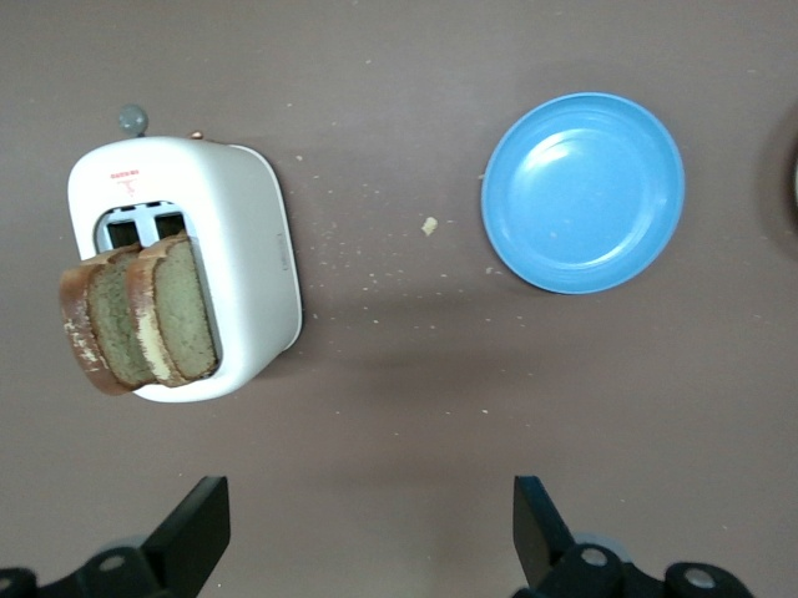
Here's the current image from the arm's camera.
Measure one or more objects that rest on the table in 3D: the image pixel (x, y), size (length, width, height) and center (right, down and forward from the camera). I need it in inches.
blue plate: [582, 193], [7.6, 7.6, 0.9], [7.3, -4.1, 19.6] in

